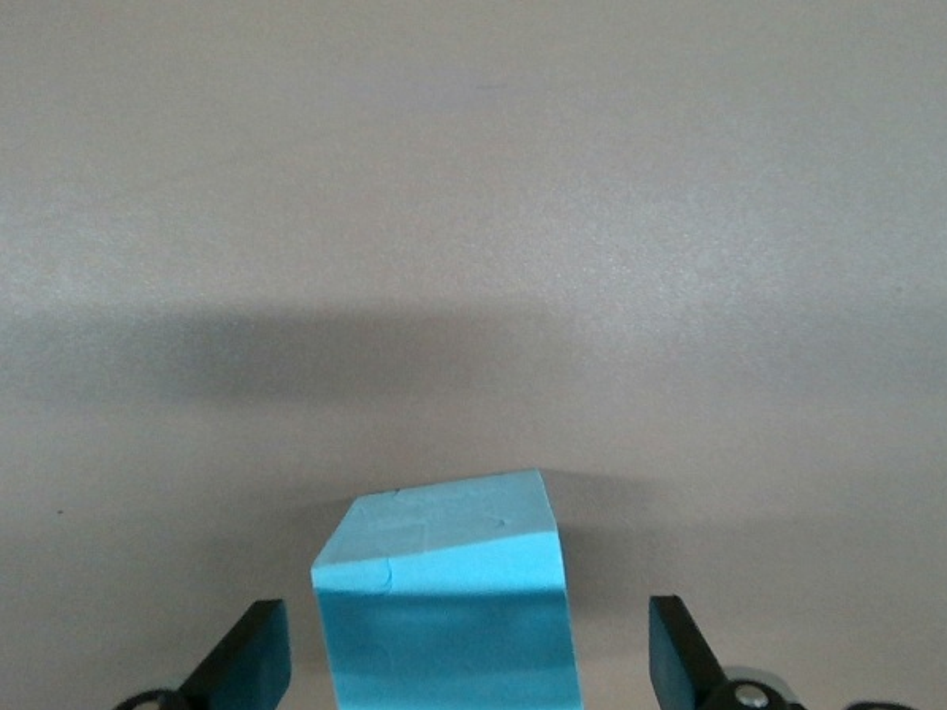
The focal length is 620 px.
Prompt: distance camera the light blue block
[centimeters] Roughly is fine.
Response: The estimated depth of the light blue block from the camera is 15 cm.

